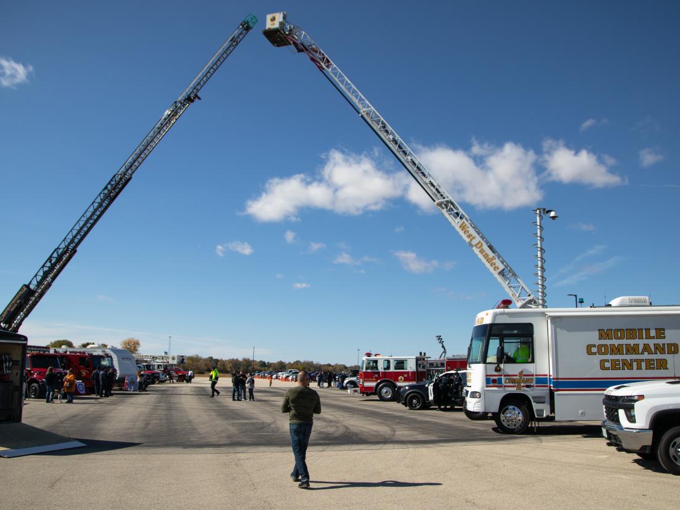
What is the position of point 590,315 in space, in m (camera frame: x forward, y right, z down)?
(14.24, 6.42, 1.56)

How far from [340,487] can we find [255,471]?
187 centimetres

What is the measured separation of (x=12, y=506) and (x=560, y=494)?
6956mm

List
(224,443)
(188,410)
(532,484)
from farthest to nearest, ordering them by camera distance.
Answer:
(188,410) → (224,443) → (532,484)

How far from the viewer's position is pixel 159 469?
9126 mm

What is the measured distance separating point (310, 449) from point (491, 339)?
18.8 ft

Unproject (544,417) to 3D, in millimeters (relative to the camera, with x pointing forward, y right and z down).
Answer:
(14083, 5197, 4127)

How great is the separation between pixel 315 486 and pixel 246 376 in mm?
23993

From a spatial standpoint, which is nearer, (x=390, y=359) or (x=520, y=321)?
(x=520, y=321)

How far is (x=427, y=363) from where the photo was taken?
30.8 m

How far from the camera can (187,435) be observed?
14.0 m

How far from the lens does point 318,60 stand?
28163 mm

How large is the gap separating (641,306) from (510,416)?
445 centimetres

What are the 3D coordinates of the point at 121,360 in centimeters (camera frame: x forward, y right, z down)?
(3672, -1433, 695)

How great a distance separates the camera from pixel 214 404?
25895 mm

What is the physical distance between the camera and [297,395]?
7934 millimetres

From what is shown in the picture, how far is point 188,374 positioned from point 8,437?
55120mm

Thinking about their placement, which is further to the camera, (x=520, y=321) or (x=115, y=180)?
(x=115, y=180)

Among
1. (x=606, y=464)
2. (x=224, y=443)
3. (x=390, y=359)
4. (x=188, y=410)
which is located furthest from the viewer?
(x=390, y=359)

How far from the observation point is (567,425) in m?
16.9

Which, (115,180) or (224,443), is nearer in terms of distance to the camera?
(224,443)

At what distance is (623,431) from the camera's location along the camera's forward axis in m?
9.03

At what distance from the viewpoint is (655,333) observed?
14.0m
